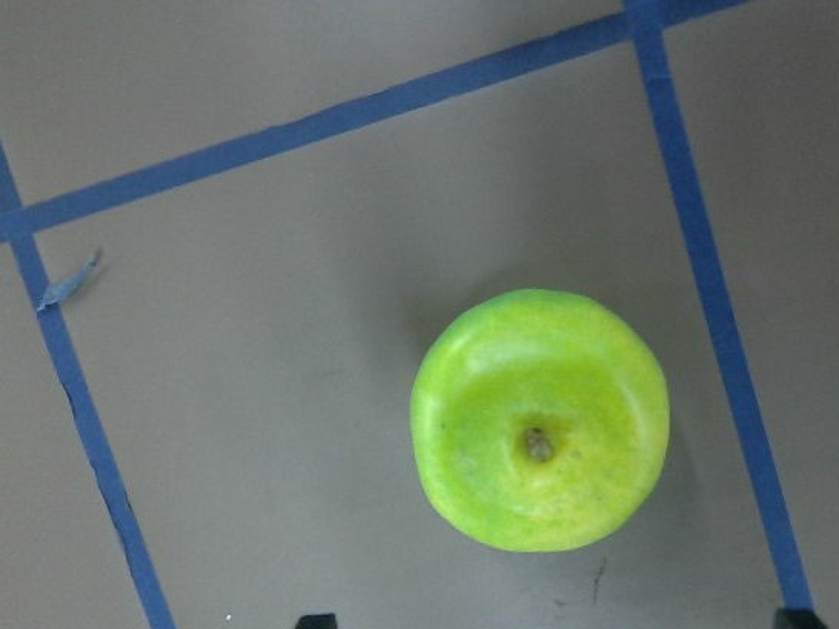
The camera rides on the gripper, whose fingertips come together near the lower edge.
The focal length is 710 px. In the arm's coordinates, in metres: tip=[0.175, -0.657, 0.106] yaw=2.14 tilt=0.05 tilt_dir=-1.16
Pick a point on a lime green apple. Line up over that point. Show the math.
Lime green apple: at (541, 400)
Going straight down, the gripper lands at: (548, 555)
Offset right in the picture ≈ -0.002 m
Offset up in the picture ≈ 0.045 m
Picture right, in the arm's axes = (cos(yaw), sin(yaw)) = (cos(2.14), sin(2.14)) = (-0.539, 0.842)
Picture up, in the arm's axes = (-sin(yaw), cos(yaw)) = (-0.842, -0.539)
Move = offset right × picture right + offset up × picture up = -0.002 × (-0.539, 0.842) + 0.045 × (-0.842, -0.539) = (-0.037, -0.026) m
Target = tip + move = (0.175, -0.657) + (-0.037, -0.026) = (0.138, -0.683) m
Distance to move = √((-0.037)² + (-0.026)²) = 0.045 m
Lined up to begin with (within 0.02 m)? 0.045 ≥ 0.02, so no
